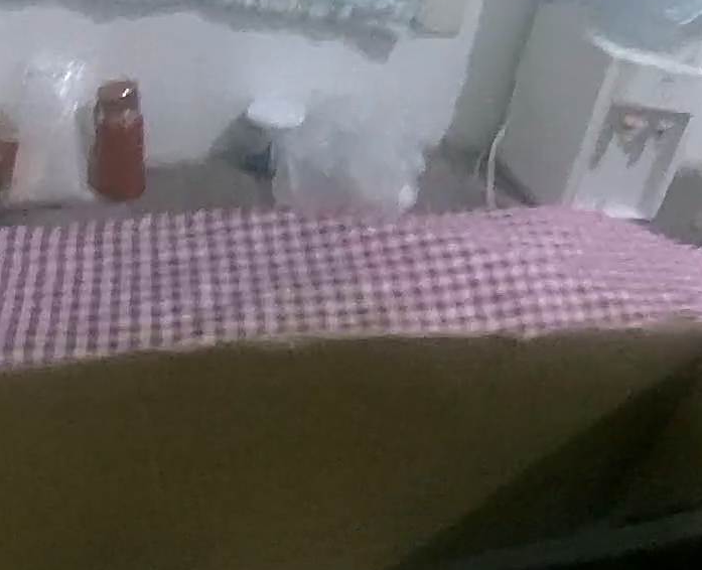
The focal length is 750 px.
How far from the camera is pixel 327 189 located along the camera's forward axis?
1.300 meters

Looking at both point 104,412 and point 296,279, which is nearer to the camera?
point 104,412

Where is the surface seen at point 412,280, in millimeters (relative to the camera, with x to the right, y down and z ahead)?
(33, -3, 403)

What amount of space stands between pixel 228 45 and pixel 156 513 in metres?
1.187

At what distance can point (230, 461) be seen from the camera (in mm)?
191

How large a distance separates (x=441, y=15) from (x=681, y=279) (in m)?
1.040

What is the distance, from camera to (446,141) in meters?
1.538

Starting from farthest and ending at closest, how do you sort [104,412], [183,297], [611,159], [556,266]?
[611,159] → [556,266] → [183,297] → [104,412]

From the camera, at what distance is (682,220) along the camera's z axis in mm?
1537

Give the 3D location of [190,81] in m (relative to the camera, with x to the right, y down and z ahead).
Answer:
(-0.278, -0.370, 1.286)

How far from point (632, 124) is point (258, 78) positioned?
2.220 ft

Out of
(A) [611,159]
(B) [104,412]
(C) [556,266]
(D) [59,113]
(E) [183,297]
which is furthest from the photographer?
(A) [611,159]

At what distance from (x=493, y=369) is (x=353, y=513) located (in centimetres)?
6.3

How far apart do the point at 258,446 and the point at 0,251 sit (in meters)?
0.260

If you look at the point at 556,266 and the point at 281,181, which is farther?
the point at 281,181

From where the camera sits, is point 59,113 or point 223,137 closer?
point 59,113

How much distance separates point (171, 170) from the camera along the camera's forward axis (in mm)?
1353

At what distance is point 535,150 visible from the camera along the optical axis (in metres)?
1.435

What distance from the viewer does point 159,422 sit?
6.92 inches

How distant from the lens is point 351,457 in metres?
0.201

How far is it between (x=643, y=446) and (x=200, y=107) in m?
1.221

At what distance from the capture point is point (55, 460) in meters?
0.174

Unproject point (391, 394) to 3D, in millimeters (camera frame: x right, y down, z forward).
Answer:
(10, 28, 189)
